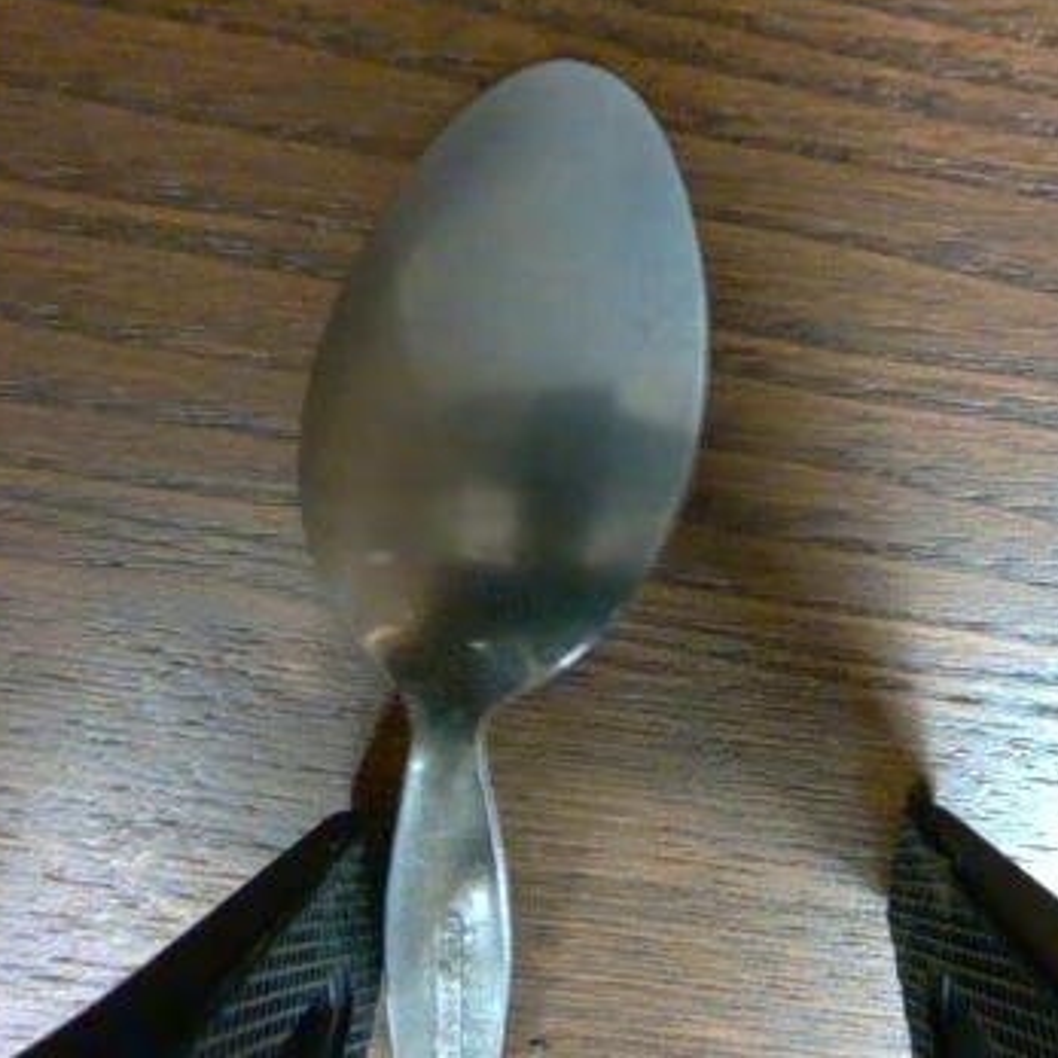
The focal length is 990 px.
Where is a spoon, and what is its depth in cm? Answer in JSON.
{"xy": [504, 397], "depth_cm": 7.5}
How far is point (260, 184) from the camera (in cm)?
7.5
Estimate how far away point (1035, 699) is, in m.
0.090
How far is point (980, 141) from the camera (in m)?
0.073
